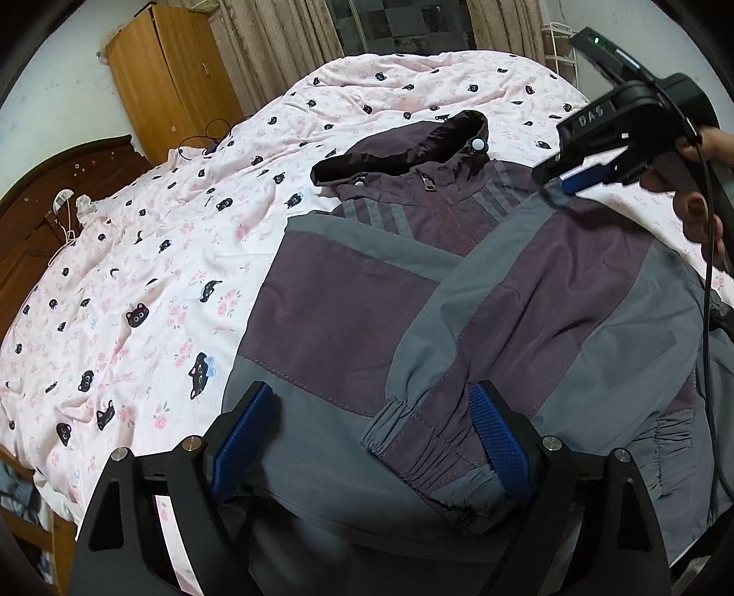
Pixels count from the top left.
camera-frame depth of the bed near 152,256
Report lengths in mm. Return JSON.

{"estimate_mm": 384}

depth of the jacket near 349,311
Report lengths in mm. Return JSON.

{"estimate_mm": 149}

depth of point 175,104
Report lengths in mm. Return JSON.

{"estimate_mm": 943}

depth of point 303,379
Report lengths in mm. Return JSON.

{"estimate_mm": 124}

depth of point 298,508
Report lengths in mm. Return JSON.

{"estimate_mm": 87}

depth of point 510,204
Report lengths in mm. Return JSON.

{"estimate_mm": 193}

